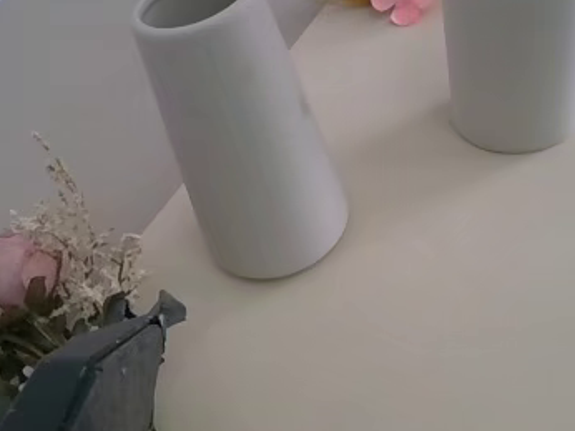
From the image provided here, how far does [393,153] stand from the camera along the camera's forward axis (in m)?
0.396

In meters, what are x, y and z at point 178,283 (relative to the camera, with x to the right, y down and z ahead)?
(-0.061, 0.039, 0.369)

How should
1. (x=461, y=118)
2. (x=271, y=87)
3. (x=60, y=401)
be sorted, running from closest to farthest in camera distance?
1. (x=60, y=401)
2. (x=271, y=87)
3. (x=461, y=118)

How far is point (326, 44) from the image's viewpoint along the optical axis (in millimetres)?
504

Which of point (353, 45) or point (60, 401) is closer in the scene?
point (60, 401)

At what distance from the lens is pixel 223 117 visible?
11.17 inches

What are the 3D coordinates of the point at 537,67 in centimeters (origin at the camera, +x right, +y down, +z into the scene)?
(12.4, -7.3, 32.9)

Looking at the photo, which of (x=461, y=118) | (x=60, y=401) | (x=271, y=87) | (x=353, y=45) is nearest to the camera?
(x=60, y=401)

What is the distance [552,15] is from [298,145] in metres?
0.134

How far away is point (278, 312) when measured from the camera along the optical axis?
33.6 centimetres

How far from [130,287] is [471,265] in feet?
0.547

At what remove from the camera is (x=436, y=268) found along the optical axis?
1.076 feet

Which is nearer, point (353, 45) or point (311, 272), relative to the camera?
point (311, 272)

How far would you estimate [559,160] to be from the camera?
1.167ft

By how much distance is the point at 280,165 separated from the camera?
308 millimetres

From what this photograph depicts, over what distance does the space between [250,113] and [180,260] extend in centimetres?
12.4

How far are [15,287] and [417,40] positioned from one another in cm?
32.0

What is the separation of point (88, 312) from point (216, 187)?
82 mm

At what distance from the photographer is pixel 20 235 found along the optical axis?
0.999ft

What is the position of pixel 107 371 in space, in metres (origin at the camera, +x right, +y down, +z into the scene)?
(-0.022, 0.019, 0.078)

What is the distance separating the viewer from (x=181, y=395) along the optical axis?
317mm

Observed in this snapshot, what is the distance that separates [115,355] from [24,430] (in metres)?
0.018

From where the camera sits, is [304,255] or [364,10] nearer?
[304,255]
